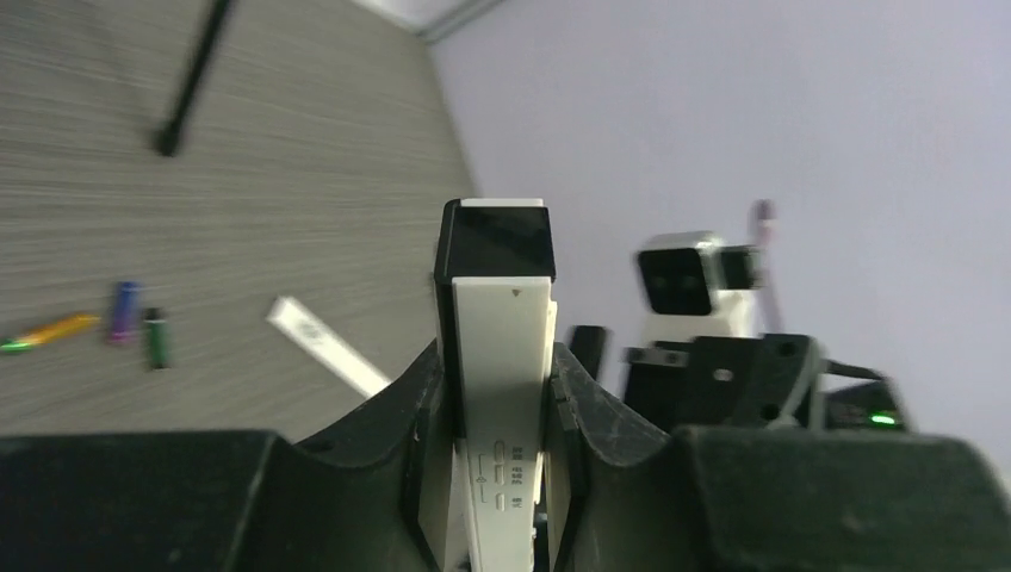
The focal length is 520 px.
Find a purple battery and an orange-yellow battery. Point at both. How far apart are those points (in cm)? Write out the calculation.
Purple battery: at (124, 310), depth ≈ 32.6 cm
Orange-yellow battery: at (75, 322), depth ≈ 30.0 cm
Difference in the image plane ≈ 1.1 cm
Depth difference = 32.6 − 30.0 = 2.6 cm
Straight-line distance = √(difference in the image plane² + depth difference²) = √(1.1² + 2.6²) = 2.8 cm
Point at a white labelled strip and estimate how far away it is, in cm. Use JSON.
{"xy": [289, 316], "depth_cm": 44.4}
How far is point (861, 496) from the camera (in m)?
0.03
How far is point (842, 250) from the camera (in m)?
0.70
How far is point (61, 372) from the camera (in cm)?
29.4
